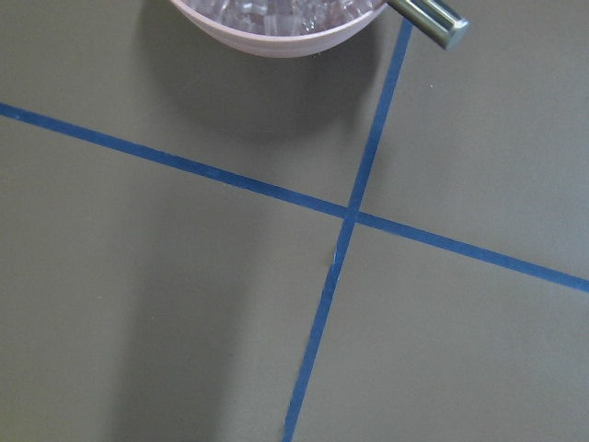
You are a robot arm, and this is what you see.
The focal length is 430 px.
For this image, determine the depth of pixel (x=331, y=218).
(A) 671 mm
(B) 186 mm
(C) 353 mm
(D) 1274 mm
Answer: (C)
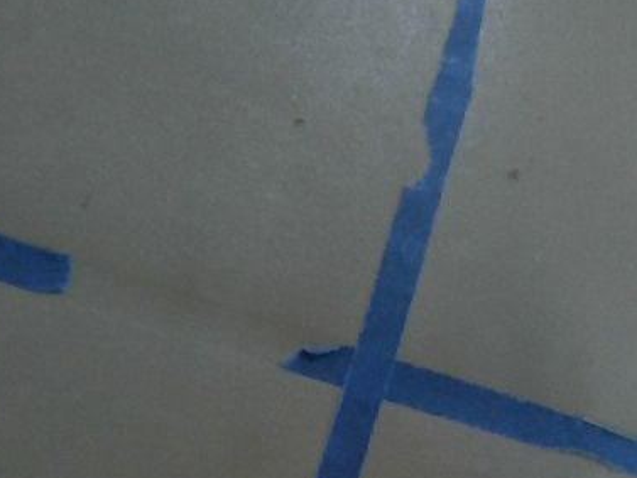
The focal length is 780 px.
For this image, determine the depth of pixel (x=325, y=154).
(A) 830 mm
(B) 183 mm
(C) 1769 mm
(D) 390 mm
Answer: (B)
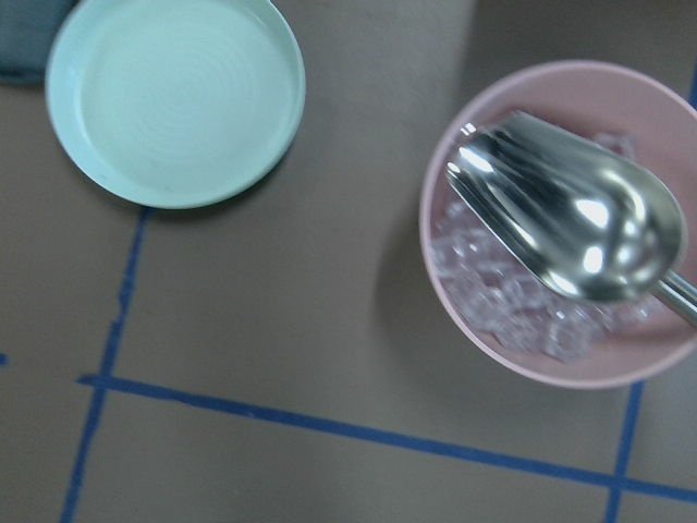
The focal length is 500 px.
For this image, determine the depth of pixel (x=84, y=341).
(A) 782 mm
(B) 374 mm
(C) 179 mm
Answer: (B)
